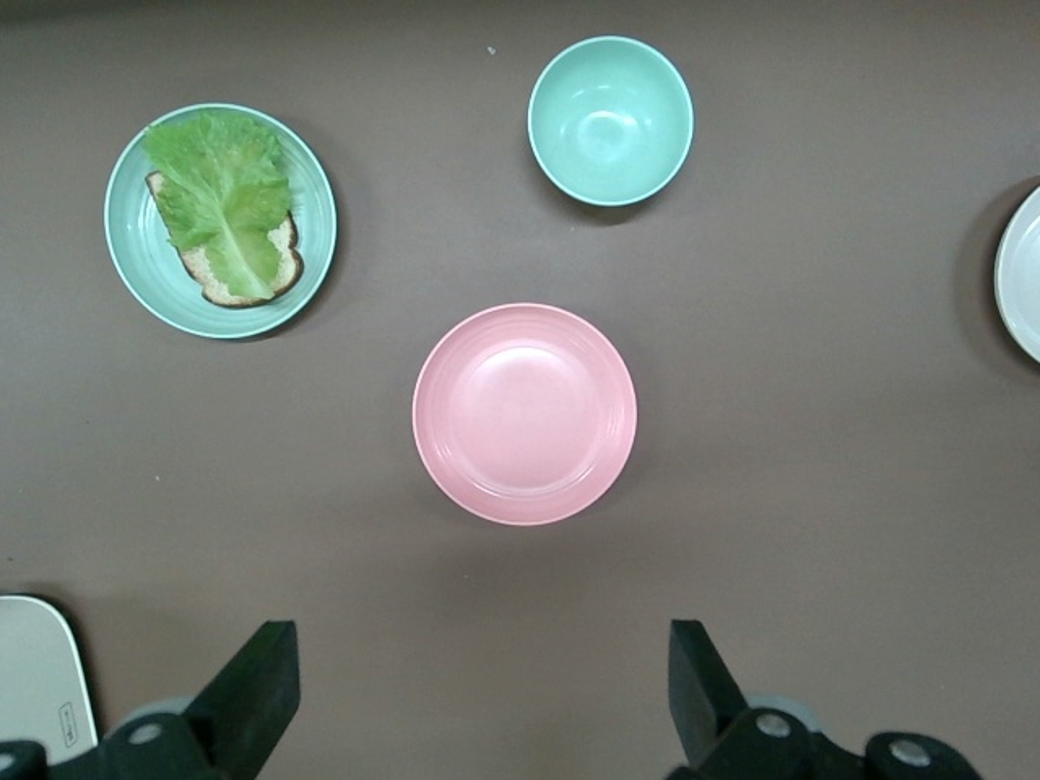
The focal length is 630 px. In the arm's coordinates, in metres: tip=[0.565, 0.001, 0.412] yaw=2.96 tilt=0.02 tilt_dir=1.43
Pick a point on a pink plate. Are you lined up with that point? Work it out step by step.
Pink plate: pixel (525, 397)
Spot straight below the gripper: (513, 415)
Gap right in the picture ≈ 0.011 m
Gap up in the picture ≈ 0.015 m
Picture right, in the arm's axes = (cos(yaw), sin(yaw)) = (cos(2.96), sin(2.96)) = (-0.984, 0.181)
Picture up, in the arm's axes = (-sin(yaw), cos(yaw)) = (-0.181, -0.984)
Move = gap right · picture right + gap up · picture up = 0.011 · (-0.984, 0.181) + 0.015 · (-0.181, -0.984) = (-0.014, -0.013) m
New position = tip + move = (0.565, 0.001) + (-0.014, -0.013) = (0.551, -0.012) m
Length of the move = √((-0.014)² + (-0.013)²) = 0.019 m
Lined up (within 0.02 m)? 0.019 < 0.02, so yes
